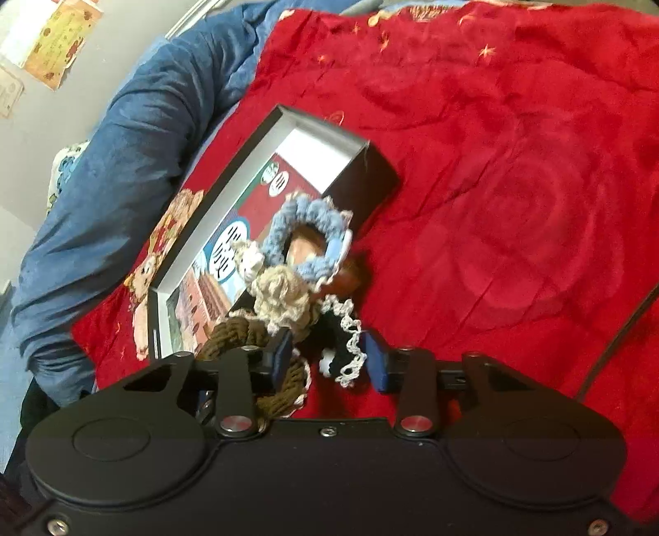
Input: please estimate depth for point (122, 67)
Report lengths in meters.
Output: Maybe 0.823m.
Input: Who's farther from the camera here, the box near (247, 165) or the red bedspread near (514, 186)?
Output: The box lies farther out.
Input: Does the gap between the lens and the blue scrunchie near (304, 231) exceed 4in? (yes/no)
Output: Yes
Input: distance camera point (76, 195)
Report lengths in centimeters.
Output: Somewhere near 54.0cm.
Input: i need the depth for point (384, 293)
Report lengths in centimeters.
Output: Close to 18.3cm.
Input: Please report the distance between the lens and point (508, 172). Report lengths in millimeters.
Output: Depth: 140mm.
